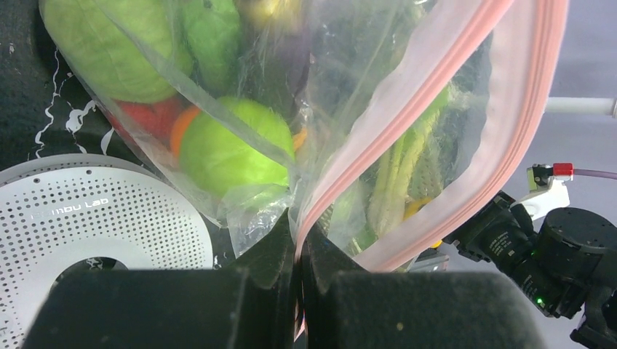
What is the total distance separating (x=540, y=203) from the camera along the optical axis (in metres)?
0.389

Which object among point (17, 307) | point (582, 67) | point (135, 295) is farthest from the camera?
point (582, 67)

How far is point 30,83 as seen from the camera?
245 millimetres

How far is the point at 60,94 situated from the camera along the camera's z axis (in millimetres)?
258

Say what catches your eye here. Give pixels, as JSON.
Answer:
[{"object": "green apple", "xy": [233, 149]}]

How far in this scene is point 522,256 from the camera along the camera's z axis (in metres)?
0.357

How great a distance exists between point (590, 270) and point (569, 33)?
0.580m

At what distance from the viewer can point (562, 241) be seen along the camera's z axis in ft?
0.999

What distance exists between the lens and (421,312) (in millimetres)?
31

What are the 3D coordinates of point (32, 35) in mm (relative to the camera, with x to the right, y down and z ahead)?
(-209, -110, 240)

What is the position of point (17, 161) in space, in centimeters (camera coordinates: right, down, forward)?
(-22.9, -1.3, 24.9)

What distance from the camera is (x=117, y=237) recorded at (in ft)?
0.814

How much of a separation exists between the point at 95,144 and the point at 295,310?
27.3 centimetres

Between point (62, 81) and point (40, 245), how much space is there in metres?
0.134

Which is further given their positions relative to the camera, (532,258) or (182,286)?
(532,258)

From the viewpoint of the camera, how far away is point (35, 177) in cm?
20.7

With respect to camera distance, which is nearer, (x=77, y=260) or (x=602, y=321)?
(x=77, y=260)

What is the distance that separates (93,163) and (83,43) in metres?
0.086
